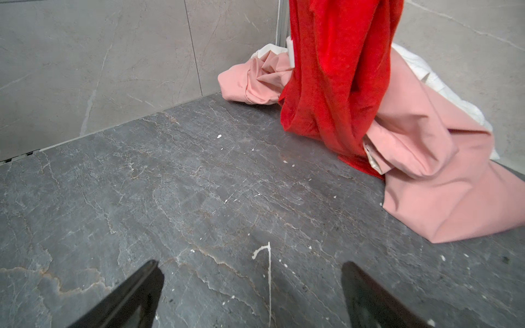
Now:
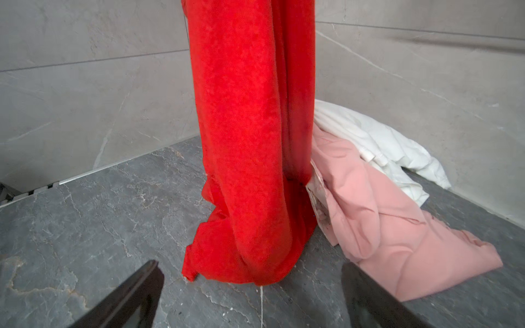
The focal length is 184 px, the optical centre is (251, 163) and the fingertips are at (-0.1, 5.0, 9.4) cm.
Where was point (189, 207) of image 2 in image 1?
[184, 178]
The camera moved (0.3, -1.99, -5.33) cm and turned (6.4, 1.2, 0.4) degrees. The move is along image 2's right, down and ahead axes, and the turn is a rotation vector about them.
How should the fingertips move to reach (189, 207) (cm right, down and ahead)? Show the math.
In image 1: (184, 178)
Lens distortion: small
Without the rotation = (184, 178) rotated by (-6.4, -1.2, -0.4) degrees = (179, 200)
Disparity in x = 179 - 189 = -10 px
Pixels from centre = 179 - 251 = -72 px
Depth = (focal length * move right - pixels from centre * move ahead) / disparity = (184 * 0.3 - (-72) * (-5.33)) / (-10) = (55.2 - 383.76) / (-10) = -328.56 / (-10) = 32.9 cm
Right of the camera ≈ -11.0 cm
Down from the camera ≈ 7.3 cm
From the fingertips = (right, down, depth) - fingertips = (-11.0, 7.3, 32.9) - (-0.1, 5.0, 9.4) = (-10.9, 2.3, 23.5) cm
Between the fingers? no
